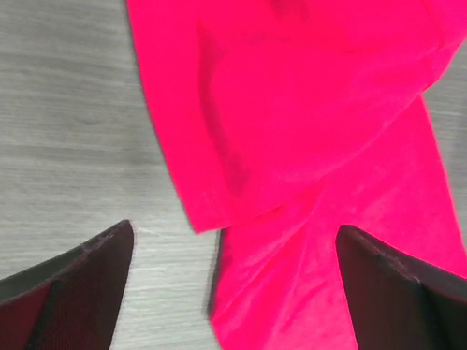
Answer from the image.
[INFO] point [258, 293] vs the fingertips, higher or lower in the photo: lower
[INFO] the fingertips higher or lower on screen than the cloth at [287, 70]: lower
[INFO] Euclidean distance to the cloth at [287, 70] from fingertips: 110 millimeters
